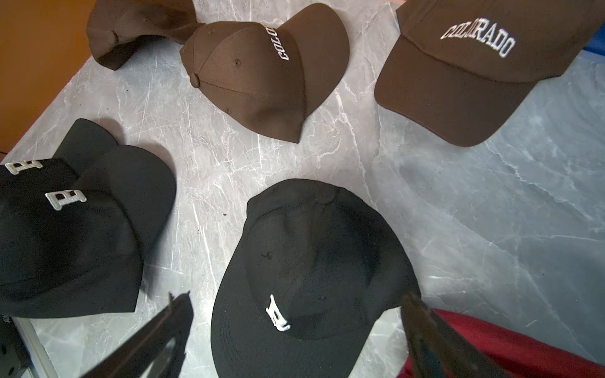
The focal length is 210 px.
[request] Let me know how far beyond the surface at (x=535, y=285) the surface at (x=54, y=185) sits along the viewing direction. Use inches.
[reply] 4.5 inches.
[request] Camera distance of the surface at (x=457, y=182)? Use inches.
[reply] 9.8 inches.
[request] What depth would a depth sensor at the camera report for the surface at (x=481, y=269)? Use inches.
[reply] 8.8 inches.
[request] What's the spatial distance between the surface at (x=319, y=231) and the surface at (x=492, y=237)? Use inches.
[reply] 8.1 inches.
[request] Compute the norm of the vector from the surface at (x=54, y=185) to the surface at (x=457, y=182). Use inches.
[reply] 22.2 inches.
